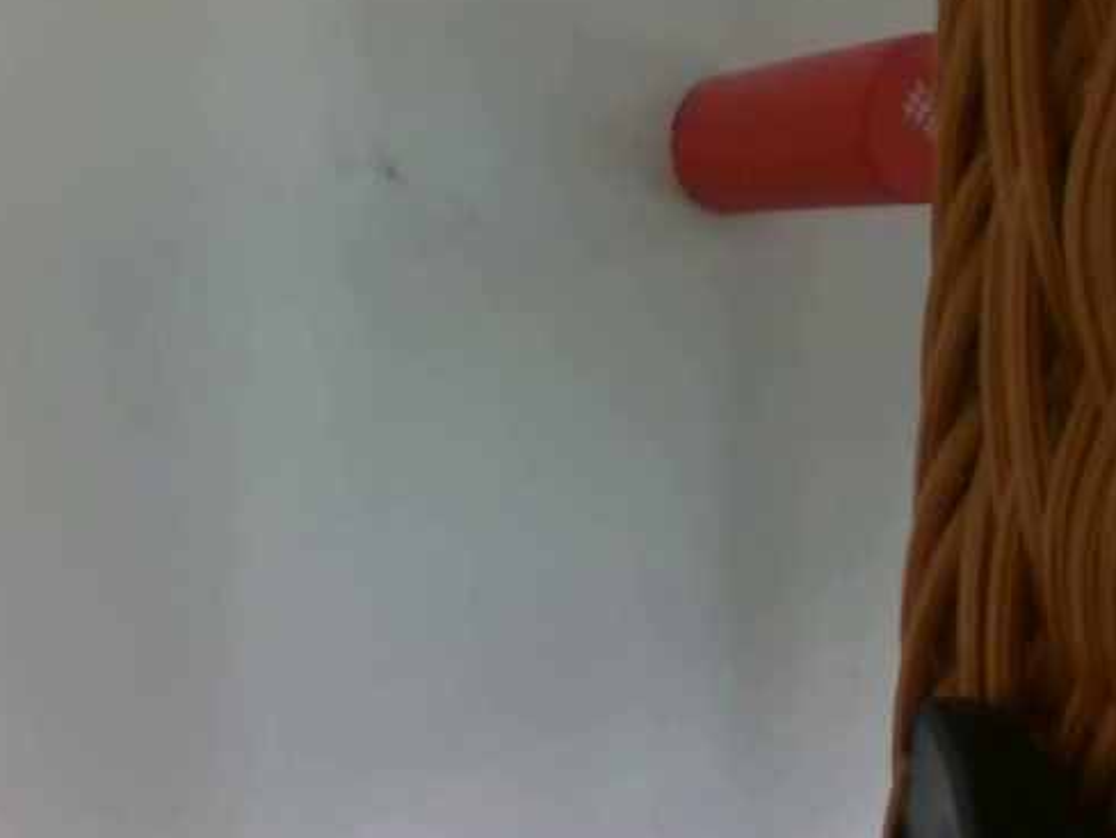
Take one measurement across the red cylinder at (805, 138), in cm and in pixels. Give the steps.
Actual size ≈ 2.7 cm
Edge pixels: (801, 60), (810, 206)
Size in pixels = √((810 - 801)² + (206 - 60)²) = 146 px
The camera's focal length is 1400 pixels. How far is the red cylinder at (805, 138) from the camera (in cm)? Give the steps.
Depth = focal length × actual size / size in pixels = 1400 × 2.7 / 146 = 25.9 cm
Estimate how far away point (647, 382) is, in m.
0.29
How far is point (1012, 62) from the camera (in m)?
0.12
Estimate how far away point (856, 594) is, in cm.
31.5
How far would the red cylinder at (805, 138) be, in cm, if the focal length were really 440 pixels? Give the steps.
Depth = focal length × actual size / size in pixels = 440 × 2.7 / 146 = 8.1 cm
